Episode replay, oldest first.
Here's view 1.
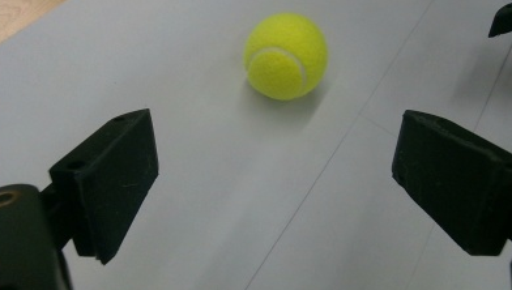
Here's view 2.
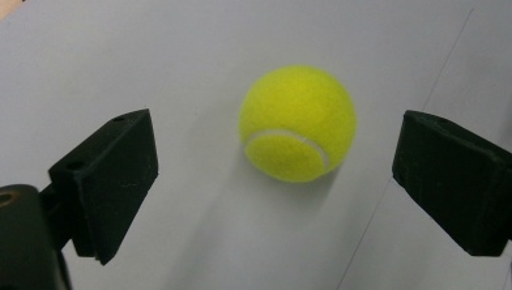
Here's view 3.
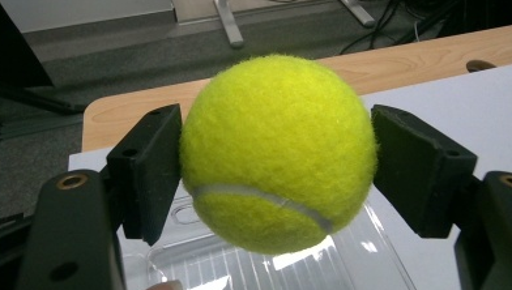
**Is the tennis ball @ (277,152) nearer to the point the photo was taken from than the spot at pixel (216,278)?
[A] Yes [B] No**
A

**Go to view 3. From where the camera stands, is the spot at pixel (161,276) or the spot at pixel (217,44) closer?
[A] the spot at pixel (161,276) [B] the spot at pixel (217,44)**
A

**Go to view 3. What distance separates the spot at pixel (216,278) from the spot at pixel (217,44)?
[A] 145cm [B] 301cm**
A

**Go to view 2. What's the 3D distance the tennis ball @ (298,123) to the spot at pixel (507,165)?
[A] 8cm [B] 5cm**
A

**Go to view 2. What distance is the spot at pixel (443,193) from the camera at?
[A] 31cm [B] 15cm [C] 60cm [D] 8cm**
D

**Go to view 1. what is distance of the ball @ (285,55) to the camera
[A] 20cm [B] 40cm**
A

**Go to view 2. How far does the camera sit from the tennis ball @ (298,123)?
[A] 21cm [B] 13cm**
B

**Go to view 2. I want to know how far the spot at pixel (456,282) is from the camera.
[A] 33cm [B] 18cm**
B

